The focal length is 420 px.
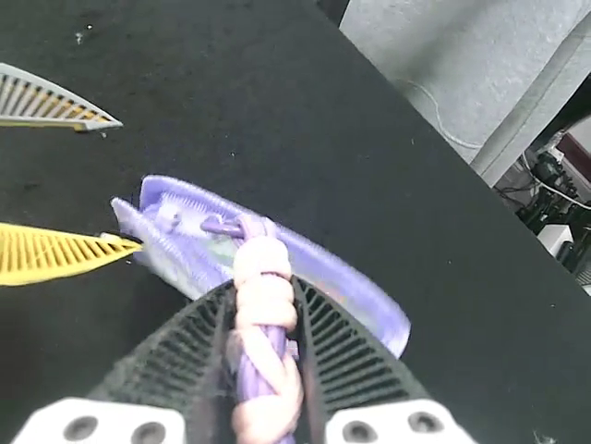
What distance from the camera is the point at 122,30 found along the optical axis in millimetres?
435

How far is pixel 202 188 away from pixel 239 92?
121mm

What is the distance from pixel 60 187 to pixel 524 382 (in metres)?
0.465

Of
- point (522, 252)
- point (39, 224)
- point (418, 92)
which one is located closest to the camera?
point (39, 224)

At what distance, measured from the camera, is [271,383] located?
4.26 inches

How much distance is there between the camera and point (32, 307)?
0.318 metres

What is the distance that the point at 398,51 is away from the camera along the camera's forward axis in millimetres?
753

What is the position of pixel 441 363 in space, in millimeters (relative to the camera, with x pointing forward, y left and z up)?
(393, -142, -136)

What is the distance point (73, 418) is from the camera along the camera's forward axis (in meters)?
0.074

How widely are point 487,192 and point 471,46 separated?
1.086 ft

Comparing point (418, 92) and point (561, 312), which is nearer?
point (561, 312)

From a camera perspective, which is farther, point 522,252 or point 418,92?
point 418,92

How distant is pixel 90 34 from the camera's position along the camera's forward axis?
42.3 cm

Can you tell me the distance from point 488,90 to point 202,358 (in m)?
0.759

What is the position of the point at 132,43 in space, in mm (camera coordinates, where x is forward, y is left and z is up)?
(432, 162, 179)

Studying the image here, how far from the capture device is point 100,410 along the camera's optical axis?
0.076 metres

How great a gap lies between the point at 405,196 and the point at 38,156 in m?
0.356

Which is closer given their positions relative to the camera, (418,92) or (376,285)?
(376,285)

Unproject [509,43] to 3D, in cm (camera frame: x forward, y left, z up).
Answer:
(65.5, -34.2, 27.3)

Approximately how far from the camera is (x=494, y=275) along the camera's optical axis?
17.54 inches

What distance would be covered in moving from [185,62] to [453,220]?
1.095 ft

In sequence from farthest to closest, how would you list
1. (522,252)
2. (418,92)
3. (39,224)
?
1. (418,92)
2. (522,252)
3. (39,224)

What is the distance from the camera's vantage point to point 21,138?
0.365 meters
